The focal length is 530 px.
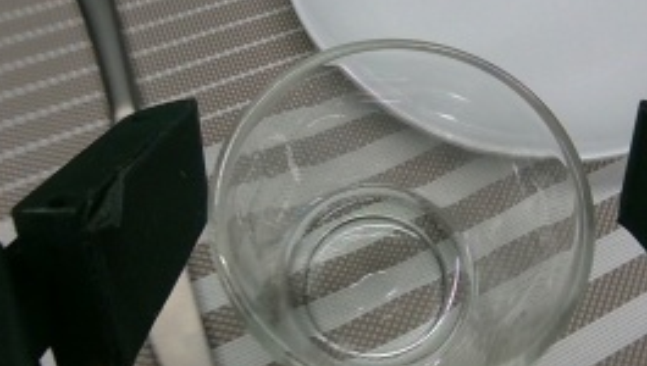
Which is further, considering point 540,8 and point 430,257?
point 540,8

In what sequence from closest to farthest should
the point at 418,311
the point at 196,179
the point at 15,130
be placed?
the point at 196,179, the point at 418,311, the point at 15,130

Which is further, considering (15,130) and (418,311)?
(15,130)

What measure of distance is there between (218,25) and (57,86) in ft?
0.211

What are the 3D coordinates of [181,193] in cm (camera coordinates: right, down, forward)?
(-2.4, 0.2, 9.4)

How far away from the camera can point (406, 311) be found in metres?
0.174

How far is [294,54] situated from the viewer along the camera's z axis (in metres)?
0.214

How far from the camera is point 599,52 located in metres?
0.206

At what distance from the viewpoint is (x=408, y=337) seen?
6.70 inches

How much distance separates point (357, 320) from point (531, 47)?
0.129 m

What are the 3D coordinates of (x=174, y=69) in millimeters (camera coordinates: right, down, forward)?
(-57, -44, 211)

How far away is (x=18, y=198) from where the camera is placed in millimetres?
193

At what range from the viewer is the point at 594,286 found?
17.6 cm

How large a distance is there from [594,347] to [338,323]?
85mm

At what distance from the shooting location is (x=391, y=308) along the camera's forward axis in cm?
17.5

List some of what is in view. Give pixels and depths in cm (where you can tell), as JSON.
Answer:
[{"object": "glass", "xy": [399, 223]}, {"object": "knife", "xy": [103, 13], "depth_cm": 21.4}]

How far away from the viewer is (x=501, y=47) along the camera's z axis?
8.20 inches

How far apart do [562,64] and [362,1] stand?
0.086 meters
